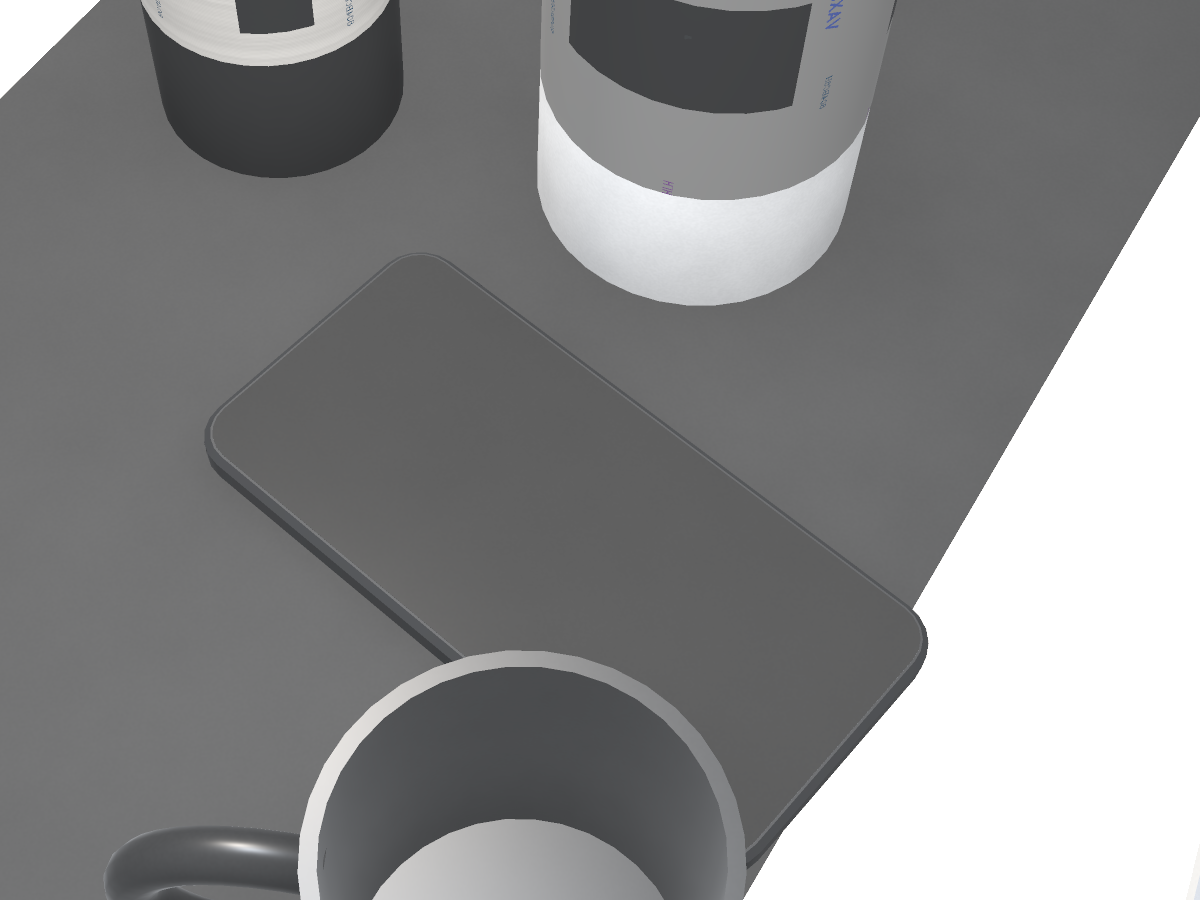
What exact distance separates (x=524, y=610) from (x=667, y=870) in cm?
6.7

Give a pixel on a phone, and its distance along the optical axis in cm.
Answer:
[563, 528], 42.9 cm

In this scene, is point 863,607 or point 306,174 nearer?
point 863,607

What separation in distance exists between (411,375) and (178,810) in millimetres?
109

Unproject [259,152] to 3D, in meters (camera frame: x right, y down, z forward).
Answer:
(-0.081, -0.071, 0.476)

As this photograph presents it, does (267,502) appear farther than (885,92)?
No

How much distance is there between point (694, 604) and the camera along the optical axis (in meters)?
0.421

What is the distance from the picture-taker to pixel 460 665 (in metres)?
0.337

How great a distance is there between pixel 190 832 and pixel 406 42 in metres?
0.244

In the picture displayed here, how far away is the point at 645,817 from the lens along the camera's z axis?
0.373m

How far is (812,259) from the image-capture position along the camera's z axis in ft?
1.557

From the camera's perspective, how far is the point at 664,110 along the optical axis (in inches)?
16.29

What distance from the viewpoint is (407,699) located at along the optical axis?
0.333 metres

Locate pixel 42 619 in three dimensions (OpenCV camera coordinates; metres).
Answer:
(-0.117, 0.036, 0.421)

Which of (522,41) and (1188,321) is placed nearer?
(1188,321)

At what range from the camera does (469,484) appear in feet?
1.421

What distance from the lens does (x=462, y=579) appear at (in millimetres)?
421

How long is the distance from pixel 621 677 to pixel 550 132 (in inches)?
6.35
